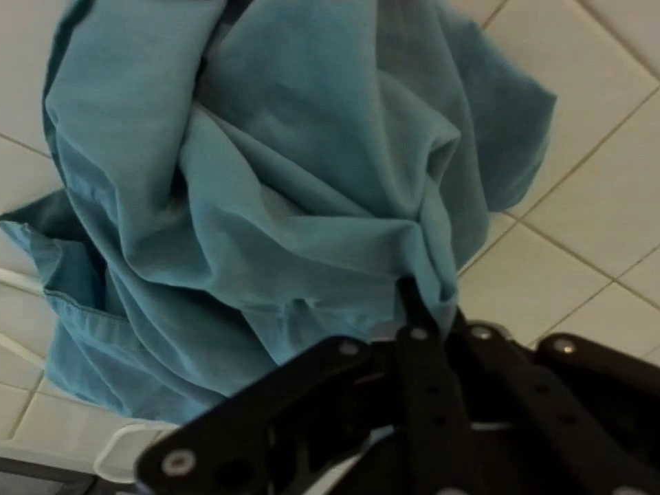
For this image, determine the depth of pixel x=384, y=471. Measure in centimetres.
8.5 cm
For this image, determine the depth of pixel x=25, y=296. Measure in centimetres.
35.0 cm
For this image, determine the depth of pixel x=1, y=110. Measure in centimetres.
26.7 cm
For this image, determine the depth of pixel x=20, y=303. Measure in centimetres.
35.4 cm
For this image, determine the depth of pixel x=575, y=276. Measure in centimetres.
38.4 cm
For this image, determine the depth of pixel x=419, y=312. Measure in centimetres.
14.1 cm
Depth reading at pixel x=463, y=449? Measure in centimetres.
7.9 cm
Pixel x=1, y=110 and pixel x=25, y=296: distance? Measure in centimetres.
14.0 cm
